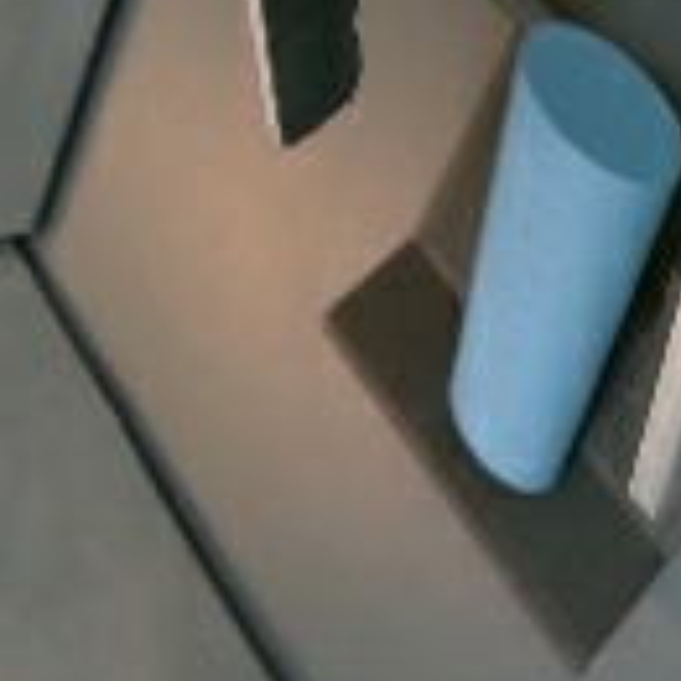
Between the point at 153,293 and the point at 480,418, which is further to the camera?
the point at 153,293

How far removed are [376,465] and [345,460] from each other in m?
0.015

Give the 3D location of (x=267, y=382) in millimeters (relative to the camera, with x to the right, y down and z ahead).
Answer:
(-29, 13, 340)

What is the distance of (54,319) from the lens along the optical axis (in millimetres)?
412

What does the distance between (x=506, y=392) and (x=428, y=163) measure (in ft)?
0.294

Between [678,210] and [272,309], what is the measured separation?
0.547 ft

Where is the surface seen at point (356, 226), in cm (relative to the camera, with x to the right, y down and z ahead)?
(0.7, -3.2, 30.9)

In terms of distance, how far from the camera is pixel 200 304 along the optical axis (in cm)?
36.1

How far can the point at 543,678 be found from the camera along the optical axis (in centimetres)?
27.1

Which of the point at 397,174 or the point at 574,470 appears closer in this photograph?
the point at 574,470

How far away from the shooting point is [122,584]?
0.357 m

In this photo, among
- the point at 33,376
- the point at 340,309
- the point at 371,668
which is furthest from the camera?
the point at 33,376

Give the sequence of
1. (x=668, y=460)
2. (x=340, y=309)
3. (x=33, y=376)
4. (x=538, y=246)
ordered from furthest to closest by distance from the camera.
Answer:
1. (x=33, y=376)
2. (x=340, y=309)
3. (x=538, y=246)
4. (x=668, y=460)

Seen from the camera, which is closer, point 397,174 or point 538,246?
point 538,246

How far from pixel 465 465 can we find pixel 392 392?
3.0cm

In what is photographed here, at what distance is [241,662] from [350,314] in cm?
13.4

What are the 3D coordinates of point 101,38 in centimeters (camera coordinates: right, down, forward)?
(-10.7, -10.2, 39.0)

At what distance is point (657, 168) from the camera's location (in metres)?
0.167

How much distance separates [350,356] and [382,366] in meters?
0.011

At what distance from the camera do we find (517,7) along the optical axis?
20.2 centimetres

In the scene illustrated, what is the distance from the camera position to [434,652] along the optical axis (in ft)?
0.977

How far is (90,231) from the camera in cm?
40.3

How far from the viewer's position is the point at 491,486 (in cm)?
24.8
